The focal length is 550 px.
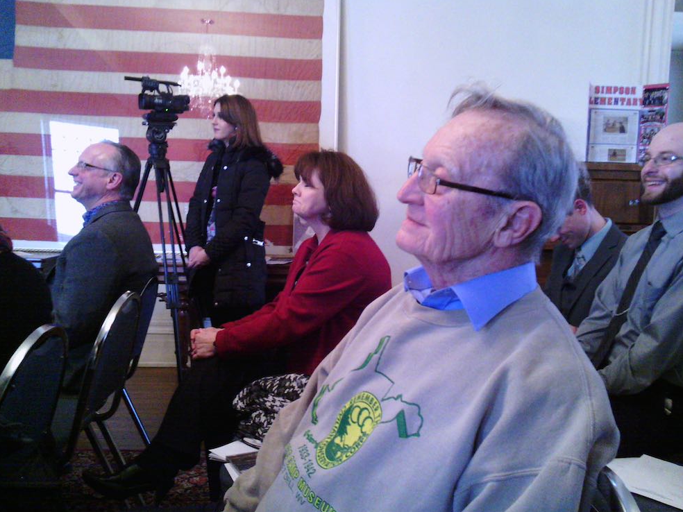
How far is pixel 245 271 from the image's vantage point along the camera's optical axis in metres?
2.77

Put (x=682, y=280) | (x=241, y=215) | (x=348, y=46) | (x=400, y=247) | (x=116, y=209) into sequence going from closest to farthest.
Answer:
1. (x=400, y=247)
2. (x=682, y=280)
3. (x=116, y=209)
4. (x=241, y=215)
5. (x=348, y=46)

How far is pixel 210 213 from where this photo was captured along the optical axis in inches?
115

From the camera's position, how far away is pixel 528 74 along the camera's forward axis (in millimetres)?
3372

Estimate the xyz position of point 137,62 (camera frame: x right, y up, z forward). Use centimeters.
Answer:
(-120, 114, 327)

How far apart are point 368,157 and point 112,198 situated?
62.8 inches

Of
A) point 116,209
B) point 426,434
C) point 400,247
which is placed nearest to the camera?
point 426,434

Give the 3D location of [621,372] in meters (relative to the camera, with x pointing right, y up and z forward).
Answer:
(0.86, -0.36, 1.71)

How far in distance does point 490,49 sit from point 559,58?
0.44m

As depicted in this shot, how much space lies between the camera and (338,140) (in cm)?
334

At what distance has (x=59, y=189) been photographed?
3.19 meters

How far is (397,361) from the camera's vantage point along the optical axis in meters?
0.92

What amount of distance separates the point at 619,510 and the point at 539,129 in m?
0.59

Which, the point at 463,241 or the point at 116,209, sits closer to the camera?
the point at 463,241

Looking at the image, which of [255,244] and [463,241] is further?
[255,244]

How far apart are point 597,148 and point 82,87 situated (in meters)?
3.11

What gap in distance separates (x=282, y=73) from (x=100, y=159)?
1.42 m

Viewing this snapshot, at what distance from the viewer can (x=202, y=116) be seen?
3.35 m

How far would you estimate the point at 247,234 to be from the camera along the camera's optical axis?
9.13 ft

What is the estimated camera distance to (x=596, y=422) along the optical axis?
0.72 meters

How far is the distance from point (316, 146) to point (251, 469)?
2.53 meters

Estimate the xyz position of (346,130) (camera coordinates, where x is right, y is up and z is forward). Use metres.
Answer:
(0.03, 0.76, 3.34)

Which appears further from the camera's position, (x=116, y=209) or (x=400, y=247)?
(x=116, y=209)
